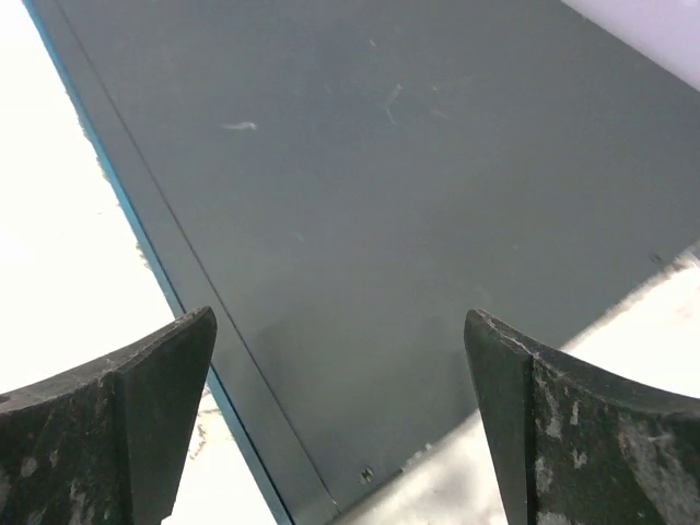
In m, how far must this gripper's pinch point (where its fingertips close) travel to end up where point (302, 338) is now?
0.053

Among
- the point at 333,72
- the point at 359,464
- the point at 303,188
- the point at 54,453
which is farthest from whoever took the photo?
the point at 333,72

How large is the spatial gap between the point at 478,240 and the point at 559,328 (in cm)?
5.7

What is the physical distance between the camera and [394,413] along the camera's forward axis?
7.28 inches

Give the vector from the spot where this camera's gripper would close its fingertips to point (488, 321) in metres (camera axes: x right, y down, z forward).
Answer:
(0.046, -0.003, -0.021)

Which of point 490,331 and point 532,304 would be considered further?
point 532,304

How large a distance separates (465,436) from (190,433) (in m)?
0.124

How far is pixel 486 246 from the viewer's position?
215mm

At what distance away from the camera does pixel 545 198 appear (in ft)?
0.738

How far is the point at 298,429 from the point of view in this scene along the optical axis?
182mm

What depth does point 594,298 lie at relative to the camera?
0.672 feet

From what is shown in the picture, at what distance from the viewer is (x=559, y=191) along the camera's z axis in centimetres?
22.6

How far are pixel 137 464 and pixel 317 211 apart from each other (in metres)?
0.151

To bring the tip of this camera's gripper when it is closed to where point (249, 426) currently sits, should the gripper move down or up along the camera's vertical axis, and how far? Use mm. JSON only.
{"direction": "down", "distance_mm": 49}

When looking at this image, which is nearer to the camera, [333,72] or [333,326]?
[333,326]

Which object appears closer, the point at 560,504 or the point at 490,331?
the point at 560,504

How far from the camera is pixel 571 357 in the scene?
0.323 feet

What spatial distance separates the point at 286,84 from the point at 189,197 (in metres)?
0.097

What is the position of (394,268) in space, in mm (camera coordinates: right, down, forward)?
(20, 1, 211)

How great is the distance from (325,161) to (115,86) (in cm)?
15.1

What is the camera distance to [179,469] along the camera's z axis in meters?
0.121

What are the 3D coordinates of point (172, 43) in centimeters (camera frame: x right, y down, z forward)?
(-12.4, -15.3, 29.1)

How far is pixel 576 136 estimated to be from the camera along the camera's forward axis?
242 mm

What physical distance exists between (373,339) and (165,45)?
0.816 ft

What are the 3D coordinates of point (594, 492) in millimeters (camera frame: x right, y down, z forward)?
(39, 37, 69)

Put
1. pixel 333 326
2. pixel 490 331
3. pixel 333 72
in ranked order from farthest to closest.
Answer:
pixel 333 72
pixel 333 326
pixel 490 331

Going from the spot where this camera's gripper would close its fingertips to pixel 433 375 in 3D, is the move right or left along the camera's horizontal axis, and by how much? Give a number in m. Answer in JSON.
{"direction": "right", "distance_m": 0.042}
